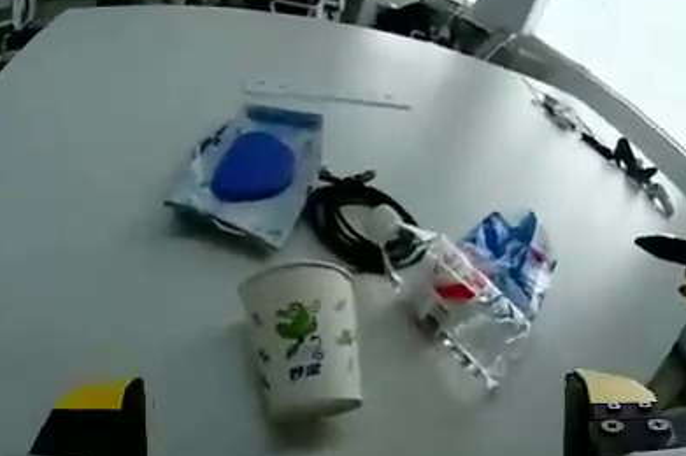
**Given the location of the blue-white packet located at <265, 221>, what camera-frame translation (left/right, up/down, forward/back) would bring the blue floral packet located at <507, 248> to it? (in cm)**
left 24.6cm, then up 2.8cm, then back 6.6cm

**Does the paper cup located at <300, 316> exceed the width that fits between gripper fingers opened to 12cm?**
no

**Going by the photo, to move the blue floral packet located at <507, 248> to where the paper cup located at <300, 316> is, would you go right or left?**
left

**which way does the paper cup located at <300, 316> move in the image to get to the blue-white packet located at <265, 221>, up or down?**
up

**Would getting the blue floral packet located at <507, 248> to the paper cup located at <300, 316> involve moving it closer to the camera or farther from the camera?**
closer

